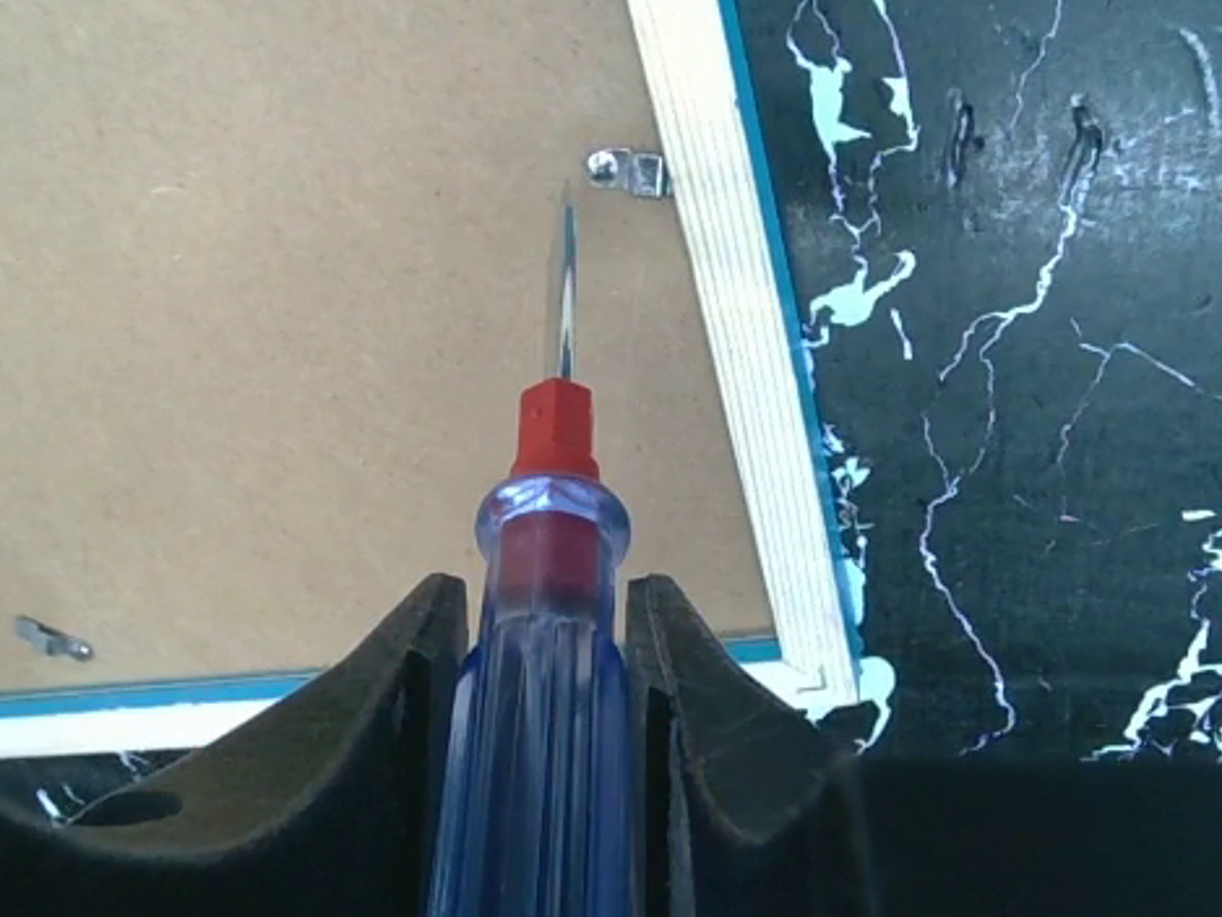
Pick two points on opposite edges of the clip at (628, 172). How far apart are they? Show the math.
True size ≈ 1.6 cm
Endpoints: (586, 168), (669, 177)
Size in pixels = √((669 - 586)² + (177 - 168)²) = 83 px
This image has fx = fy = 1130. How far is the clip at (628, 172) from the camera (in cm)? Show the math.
Distance from the camera = focal length · true size / size in pixels = 1130 · 1.6 / 83 = 21.8 cm
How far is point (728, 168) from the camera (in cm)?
20.4
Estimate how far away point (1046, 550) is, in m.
0.246
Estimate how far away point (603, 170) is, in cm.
21.5
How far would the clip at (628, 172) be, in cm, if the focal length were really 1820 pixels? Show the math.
Distance from the camera = focal length · true size / size in pixels = 1820 · 1.6 / 83 = 35.1 cm
